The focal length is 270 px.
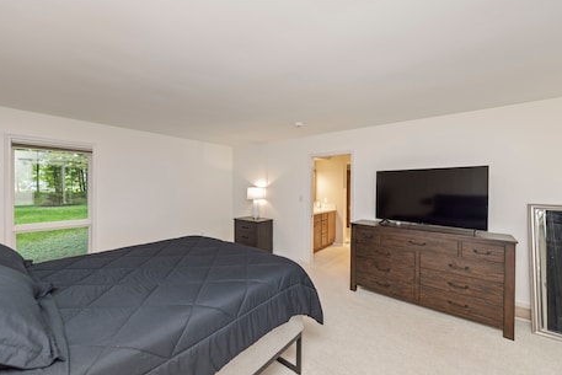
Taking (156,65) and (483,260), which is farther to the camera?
(483,260)

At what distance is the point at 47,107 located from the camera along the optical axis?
2867 mm

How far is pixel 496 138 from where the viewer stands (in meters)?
3.00

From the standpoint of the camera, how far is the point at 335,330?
8.19ft

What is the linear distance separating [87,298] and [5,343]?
65 centimetres

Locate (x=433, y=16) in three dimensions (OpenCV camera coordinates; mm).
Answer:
(762, -862, 1429)

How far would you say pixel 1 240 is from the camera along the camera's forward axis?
2.85m

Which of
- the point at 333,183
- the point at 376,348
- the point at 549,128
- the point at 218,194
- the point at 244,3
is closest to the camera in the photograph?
the point at 244,3

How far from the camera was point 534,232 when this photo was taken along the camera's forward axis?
269 cm

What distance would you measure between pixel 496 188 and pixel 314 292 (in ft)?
7.78

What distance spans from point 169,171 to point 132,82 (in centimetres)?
245

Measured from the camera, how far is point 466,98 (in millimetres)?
2719

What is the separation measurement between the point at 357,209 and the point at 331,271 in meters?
1.07

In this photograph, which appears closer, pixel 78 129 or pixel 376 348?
pixel 376 348

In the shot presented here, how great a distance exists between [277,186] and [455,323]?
318cm

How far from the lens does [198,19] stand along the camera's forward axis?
1405 mm

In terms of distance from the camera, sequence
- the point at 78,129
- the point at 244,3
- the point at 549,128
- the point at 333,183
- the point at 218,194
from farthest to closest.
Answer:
the point at 333,183 → the point at 218,194 → the point at 78,129 → the point at 549,128 → the point at 244,3

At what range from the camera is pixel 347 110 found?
302cm

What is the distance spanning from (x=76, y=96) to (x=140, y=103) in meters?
0.56

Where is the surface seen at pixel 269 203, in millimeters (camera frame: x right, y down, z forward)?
(-239, 312, 5073)

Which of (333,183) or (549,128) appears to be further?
(333,183)

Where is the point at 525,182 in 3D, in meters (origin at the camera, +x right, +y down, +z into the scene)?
(2.45, -0.04, 2.85)

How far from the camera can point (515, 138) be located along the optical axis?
2.89m
